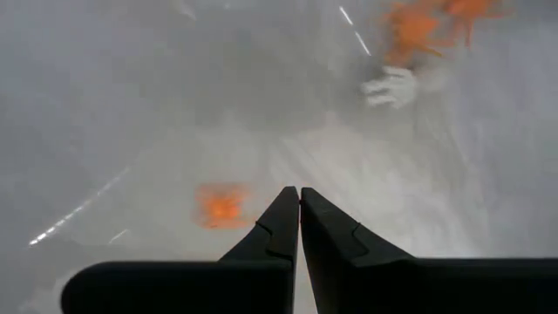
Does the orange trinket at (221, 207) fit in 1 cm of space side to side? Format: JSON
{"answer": false}
